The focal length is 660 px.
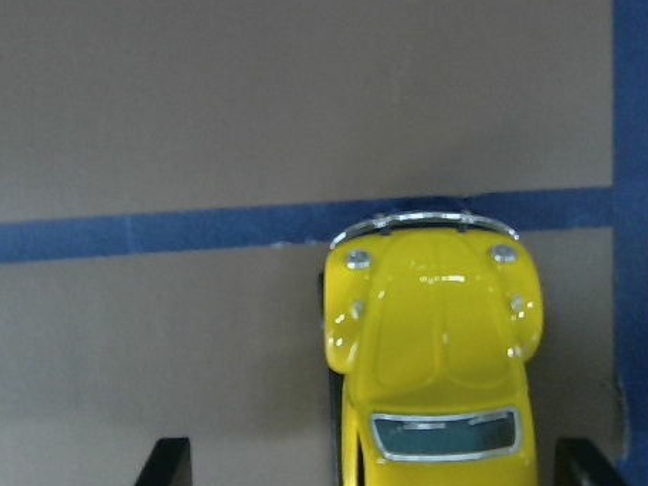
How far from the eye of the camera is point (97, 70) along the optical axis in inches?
6.08

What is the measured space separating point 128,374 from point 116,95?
69 mm

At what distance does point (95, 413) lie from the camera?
168 mm

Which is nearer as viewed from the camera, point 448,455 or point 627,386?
point 448,455

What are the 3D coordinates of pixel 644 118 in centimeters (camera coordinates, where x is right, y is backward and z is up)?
(7.7, -15.7, 3.0)

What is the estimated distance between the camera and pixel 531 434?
0.444 feet

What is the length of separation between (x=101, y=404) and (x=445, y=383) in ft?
0.290

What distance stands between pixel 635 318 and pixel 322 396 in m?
0.081

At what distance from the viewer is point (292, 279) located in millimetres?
163

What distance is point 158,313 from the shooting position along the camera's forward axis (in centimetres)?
16.4

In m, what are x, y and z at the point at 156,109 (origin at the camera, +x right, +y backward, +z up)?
(-0.040, -0.156, 0.032)

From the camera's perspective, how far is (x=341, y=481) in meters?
0.170

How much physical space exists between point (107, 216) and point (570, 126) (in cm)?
11.4

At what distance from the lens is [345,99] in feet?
0.513

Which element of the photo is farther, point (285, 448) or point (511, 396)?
point (285, 448)

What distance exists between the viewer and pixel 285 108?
0.513 feet

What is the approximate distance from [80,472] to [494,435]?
106 millimetres

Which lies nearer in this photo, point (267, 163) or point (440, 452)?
point (440, 452)

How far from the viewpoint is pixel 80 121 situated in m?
0.156

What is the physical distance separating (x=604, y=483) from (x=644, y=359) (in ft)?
0.165

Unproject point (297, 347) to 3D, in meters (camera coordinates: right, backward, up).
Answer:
(-0.007, -0.166, -0.026)
